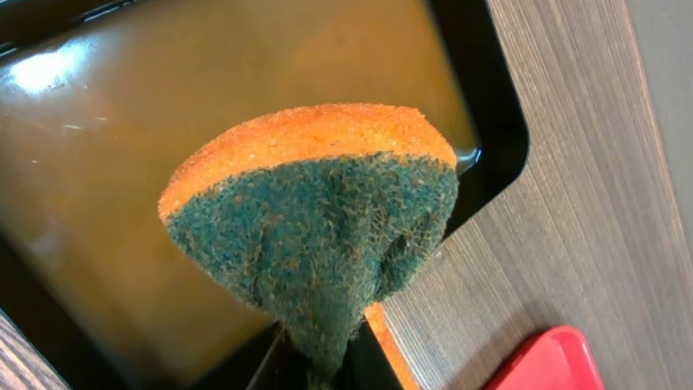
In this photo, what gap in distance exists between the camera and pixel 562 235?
0.362 meters

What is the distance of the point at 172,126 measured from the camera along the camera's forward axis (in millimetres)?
200

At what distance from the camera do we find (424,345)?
299 mm

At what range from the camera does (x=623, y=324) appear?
423 mm

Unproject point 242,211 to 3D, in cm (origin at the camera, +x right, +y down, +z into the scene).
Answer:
(-1.8, 0.3, 7.2)

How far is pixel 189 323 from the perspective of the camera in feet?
0.701

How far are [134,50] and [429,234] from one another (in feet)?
0.565

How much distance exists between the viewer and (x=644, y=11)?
0.374 metres

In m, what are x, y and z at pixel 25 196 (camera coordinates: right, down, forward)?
(-0.138, 0.001, 0.174)

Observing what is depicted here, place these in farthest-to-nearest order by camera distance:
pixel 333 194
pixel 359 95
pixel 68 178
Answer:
pixel 359 95
pixel 68 178
pixel 333 194

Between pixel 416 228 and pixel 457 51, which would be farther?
pixel 457 51

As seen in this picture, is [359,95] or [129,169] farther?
[359,95]

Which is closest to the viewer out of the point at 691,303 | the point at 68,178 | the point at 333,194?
the point at 333,194

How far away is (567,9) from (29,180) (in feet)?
1.237

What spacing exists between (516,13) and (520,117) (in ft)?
0.329

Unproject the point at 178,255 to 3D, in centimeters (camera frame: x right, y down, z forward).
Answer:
(-8.4, 3.0, 20.8)

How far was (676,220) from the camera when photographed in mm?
451

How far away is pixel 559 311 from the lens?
0.371 m

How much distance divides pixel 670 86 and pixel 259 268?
18.28 inches

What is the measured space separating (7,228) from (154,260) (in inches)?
2.41

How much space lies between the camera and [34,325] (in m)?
0.162

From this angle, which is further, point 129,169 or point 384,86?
point 384,86

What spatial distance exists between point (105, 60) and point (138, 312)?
0.392 ft
